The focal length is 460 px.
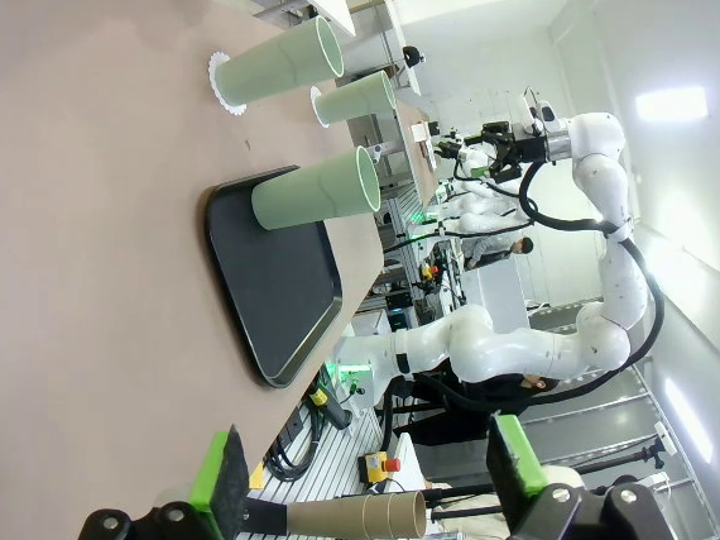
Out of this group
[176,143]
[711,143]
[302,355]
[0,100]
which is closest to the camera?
[0,100]

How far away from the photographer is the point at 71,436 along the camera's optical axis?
272 millimetres

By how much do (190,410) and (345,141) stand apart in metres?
0.829

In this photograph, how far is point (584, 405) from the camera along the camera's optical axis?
12.612 feet

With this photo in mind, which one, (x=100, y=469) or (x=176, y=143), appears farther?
(x=176, y=143)

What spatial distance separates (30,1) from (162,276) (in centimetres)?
29.3

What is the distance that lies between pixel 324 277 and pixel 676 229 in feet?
10.900

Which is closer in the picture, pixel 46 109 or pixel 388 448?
pixel 46 109

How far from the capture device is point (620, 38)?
3013 mm

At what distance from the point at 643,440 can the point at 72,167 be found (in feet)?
13.521

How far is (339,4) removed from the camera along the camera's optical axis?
1427 mm

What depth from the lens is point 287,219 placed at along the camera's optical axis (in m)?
0.597

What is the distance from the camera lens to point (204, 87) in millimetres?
535

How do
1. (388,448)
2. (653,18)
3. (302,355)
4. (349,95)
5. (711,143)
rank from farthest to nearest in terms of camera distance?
(653,18) → (711,143) → (388,448) → (349,95) → (302,355)

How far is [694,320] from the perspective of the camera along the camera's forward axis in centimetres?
280.9

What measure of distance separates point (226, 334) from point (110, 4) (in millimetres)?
388

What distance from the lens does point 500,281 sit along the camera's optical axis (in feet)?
8.495

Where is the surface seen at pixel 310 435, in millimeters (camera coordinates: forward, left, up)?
(925, 106, -350)

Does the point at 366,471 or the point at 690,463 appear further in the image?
the point at 690,463

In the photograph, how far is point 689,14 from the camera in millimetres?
2000

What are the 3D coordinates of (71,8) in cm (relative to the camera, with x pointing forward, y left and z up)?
(32.1, 27.4, 24.7)

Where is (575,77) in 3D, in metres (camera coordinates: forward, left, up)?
(4.259, -2.306, 2.072)

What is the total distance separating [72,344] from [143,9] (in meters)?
0.380
